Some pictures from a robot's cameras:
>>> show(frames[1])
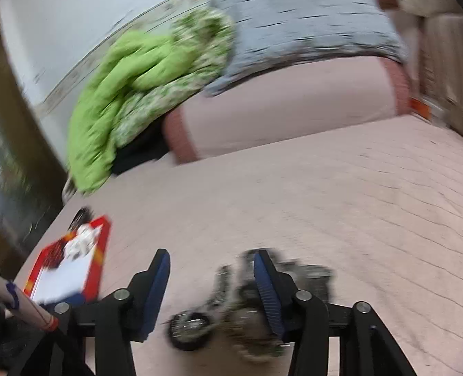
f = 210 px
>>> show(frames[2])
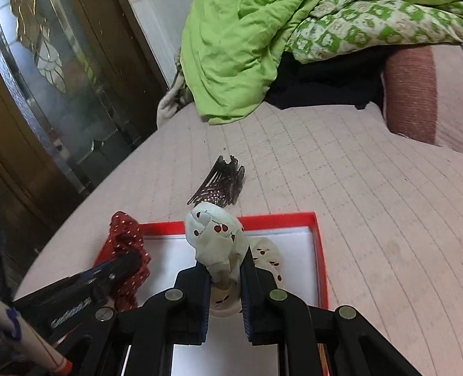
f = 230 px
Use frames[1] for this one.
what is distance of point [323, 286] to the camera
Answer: 178 millimetres
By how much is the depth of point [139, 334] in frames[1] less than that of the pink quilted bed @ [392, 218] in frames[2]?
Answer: 155 millimetres
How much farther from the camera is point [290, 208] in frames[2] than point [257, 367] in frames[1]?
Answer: 124 millimetres
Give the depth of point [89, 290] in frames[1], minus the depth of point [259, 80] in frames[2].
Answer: -168 millimetres
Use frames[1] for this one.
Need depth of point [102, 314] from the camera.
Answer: 56 millimetres
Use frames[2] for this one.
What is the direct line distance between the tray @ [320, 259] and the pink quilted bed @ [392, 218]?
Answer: 112 millimetres
